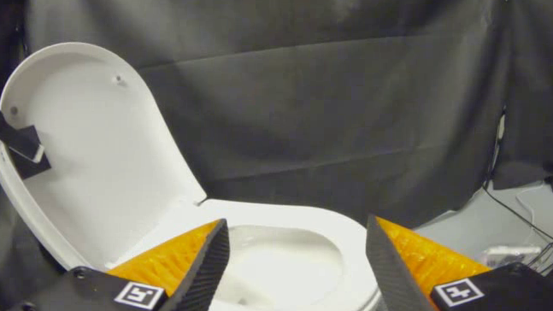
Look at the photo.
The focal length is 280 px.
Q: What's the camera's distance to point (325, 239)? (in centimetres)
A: about 43.7 cm
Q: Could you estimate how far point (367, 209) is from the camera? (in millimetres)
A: about 886 mm
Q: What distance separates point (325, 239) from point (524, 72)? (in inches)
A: about 39.1 in
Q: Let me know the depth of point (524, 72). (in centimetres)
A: about 68.6 cm
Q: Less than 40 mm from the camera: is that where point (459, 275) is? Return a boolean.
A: false
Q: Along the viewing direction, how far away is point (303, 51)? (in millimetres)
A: about 685 mm
